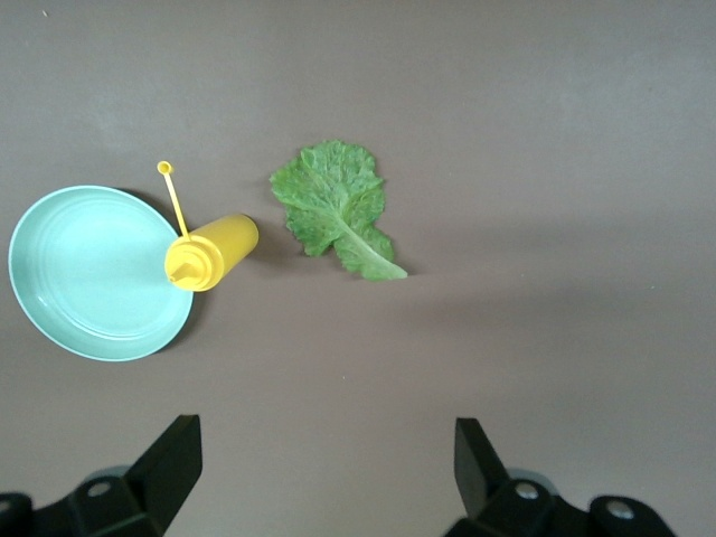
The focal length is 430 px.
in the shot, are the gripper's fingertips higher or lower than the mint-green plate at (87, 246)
lower
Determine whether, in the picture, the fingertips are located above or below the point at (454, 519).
above
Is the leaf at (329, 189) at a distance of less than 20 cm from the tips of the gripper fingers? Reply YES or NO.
NO
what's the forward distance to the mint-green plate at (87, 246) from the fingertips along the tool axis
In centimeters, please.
32.6 cm
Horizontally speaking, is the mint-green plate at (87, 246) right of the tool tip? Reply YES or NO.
NO
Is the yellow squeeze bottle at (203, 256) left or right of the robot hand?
left
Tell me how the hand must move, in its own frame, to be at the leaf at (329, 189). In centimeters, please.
left 1.9 cm; up 11.0 cm; forward 30.8 cm
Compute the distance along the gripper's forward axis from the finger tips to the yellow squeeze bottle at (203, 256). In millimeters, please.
183 mm
